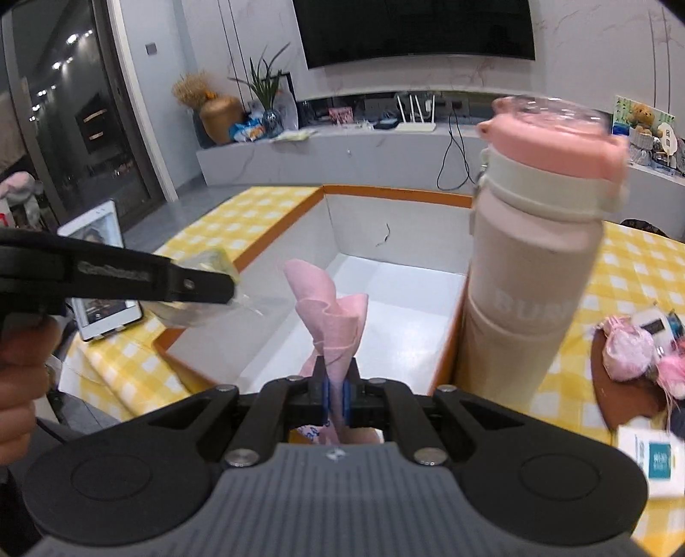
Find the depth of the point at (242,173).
The z-distance from the camera to the point at (242,173) is 204 centimetres.
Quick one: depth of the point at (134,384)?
The camera is separated from the point at (134,384) by 36 centimetres.
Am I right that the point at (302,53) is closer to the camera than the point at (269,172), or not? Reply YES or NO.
YES
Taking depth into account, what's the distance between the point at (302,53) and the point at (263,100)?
distance from the point at (302,53) to the point at (263,100) is roughly 38 centimetres
